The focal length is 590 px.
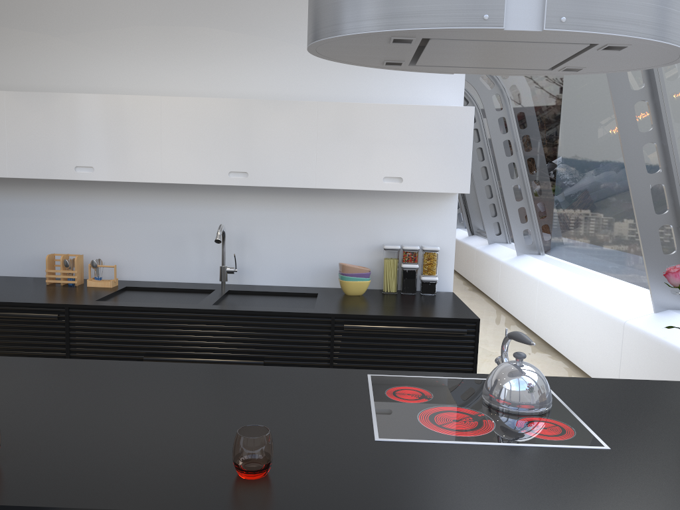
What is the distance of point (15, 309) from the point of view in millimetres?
3190

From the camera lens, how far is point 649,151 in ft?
14.4

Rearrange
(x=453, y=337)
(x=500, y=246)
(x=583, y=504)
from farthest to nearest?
1. (x=500, y=246)
2. (x=453, y=337)
3. (x=583, y=504)

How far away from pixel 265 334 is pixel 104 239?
1.50 meters

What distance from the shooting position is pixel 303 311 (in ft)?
10.5

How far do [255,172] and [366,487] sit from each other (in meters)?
2.50

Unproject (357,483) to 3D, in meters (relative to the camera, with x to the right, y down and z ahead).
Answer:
(0.04, 0.53, 1.37)

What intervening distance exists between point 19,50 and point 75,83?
1.35 ft

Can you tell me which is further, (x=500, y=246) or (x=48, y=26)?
(x=500, y=246)

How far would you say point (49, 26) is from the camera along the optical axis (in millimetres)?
3799

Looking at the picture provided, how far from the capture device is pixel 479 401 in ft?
6.30

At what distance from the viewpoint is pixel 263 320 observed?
319 cm

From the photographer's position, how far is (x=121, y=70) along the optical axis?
383 cm

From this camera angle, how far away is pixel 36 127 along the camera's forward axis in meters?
3.54

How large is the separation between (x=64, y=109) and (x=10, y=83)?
641 millimetres

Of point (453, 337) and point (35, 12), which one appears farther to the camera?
point (35, 12)

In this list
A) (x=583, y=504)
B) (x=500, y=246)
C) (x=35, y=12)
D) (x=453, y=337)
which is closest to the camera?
(x=583, y=504)

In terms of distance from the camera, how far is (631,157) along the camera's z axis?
4132mm

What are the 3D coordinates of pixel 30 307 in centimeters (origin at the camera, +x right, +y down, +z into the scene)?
(-168, 29, 319)

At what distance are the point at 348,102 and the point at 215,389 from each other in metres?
2.11

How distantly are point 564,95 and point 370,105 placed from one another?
3.02 meters

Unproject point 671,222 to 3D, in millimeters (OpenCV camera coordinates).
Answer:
(2350, -229, 4180)
